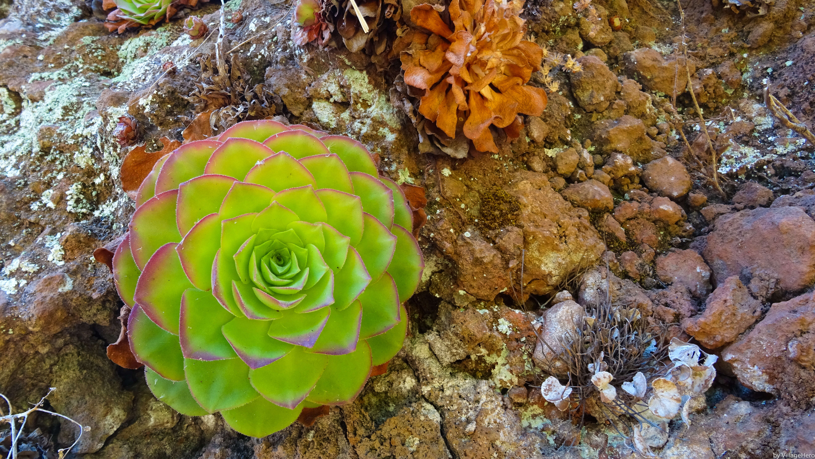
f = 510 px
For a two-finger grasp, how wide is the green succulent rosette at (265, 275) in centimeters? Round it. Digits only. 18
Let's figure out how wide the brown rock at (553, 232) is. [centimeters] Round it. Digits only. 8
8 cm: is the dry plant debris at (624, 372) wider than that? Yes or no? Yes.
